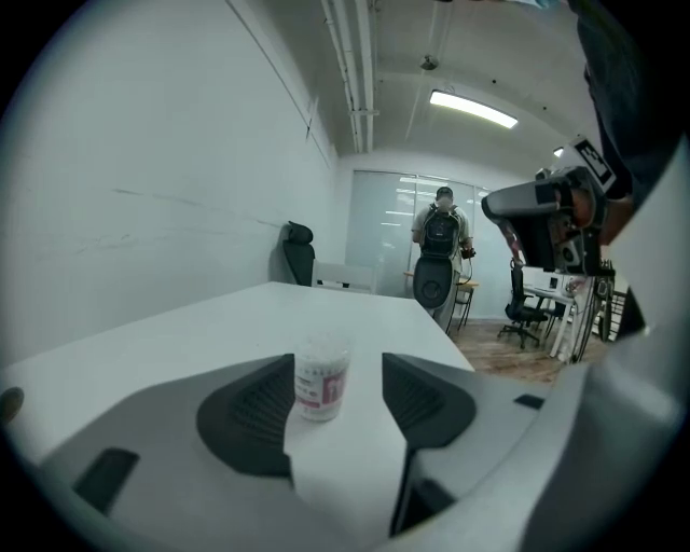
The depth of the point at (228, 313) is 0.323 meters.
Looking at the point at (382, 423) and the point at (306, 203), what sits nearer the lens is the point at (382, 423).
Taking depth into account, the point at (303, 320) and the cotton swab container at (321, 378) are 0.246 meters apart.
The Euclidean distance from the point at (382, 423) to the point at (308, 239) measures 1.402 meters.
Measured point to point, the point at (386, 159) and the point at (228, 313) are 3.165 meters apart.
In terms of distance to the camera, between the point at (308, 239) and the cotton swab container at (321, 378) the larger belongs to the point at (308, 239).
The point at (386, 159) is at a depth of 2.430 meters.
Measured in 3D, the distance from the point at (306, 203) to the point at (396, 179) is 1.819 meters.
